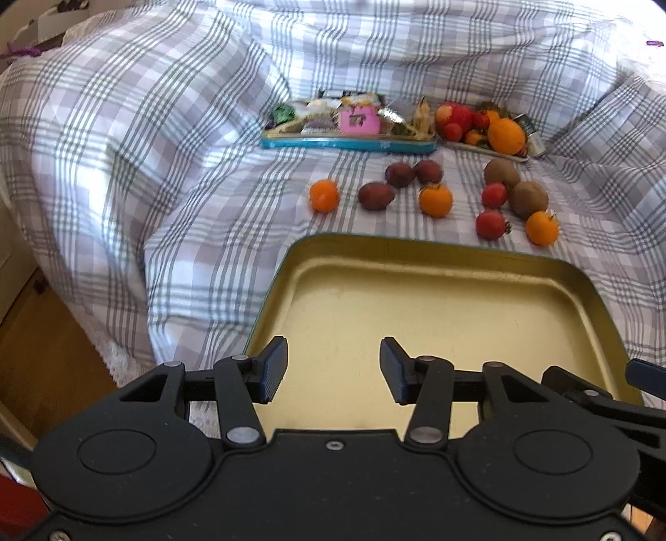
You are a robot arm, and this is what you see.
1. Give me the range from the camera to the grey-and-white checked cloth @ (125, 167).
about 32.1 cm
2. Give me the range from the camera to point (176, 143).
about 39.3 cm
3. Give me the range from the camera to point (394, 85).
about 58.3 cm
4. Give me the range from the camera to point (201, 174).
about 45.0 cm
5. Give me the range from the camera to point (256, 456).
about 5.4 cm
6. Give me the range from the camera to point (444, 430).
about 6.1 cm
